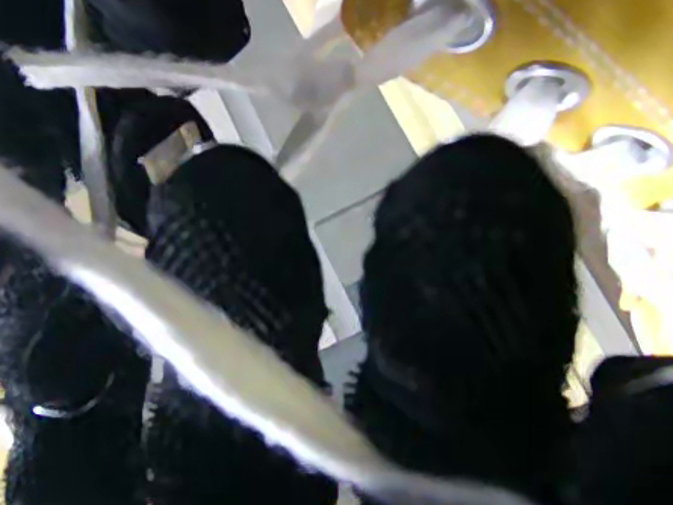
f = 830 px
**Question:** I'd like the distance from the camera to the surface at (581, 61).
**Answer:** about 112 mm

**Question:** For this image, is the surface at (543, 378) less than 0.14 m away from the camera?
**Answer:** yes

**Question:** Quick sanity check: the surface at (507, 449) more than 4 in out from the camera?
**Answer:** no

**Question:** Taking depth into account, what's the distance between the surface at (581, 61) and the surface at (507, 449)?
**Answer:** about 60 mm

